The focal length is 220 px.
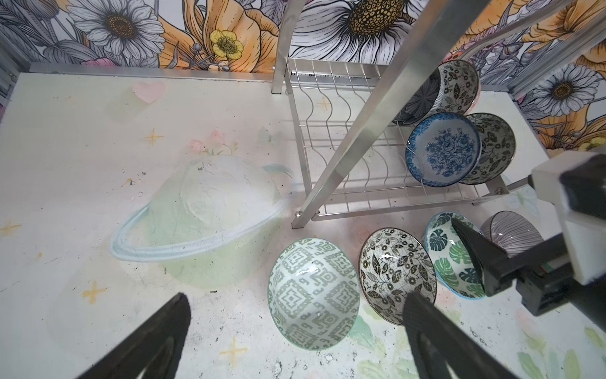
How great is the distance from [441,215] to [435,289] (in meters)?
0.112

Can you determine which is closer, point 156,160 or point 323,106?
point 156,160

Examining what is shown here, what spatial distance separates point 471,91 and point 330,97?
0.273m

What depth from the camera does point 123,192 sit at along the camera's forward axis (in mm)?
320

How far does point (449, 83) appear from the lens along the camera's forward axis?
46.5 cm

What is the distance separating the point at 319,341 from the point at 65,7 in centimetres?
57.6

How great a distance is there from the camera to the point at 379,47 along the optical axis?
48.4 centimetres

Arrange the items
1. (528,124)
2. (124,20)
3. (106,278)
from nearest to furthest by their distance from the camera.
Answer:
(106,278), (124,20), (528,124)

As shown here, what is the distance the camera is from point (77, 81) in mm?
364

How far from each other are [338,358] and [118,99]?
20.29 inches

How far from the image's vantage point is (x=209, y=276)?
0.309 metres

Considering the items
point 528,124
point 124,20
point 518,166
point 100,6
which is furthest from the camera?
point 528,124

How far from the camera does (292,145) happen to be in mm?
415

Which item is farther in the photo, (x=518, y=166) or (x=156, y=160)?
(x=518, y=166)

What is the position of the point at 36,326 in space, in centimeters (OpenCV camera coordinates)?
(-30.4, 14.6, 25.1)

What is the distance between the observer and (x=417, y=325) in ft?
0.302

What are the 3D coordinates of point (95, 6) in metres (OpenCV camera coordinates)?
(-0.322, -0.266, 0.326)

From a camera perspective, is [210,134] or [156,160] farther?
[210,134]

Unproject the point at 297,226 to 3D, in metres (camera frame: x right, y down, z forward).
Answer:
(-0.009, 0.052, 0.349)

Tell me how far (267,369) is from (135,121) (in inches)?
15.98

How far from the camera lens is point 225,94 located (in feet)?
1.389

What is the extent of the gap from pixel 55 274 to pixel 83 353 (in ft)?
0.315

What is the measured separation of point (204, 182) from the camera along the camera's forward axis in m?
0.353
